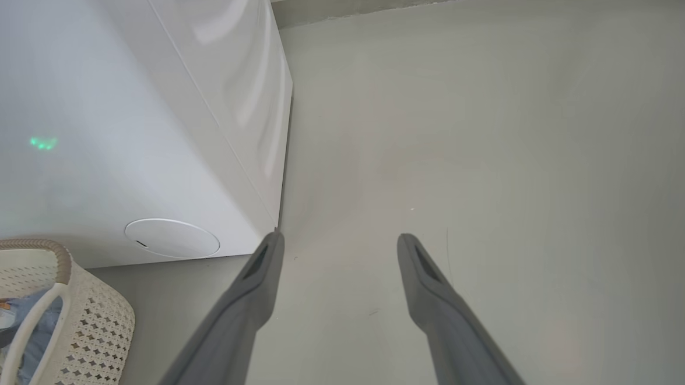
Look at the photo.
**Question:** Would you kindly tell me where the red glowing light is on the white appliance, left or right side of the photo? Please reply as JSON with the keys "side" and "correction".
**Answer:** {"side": "left", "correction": "The glowing light is green, not red."}

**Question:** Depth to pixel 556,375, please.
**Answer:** 27.4 cm.

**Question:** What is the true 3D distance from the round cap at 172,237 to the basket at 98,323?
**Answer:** 11.8 cm.

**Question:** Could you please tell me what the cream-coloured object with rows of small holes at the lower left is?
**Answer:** A basket

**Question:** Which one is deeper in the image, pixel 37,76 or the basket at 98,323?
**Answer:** The basket at 98,323.

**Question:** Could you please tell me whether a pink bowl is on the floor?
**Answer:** No, there is no pink bowl on the floor.

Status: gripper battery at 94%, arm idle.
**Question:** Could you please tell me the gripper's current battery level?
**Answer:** 94%

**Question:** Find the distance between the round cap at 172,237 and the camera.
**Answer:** 32.6 cm.

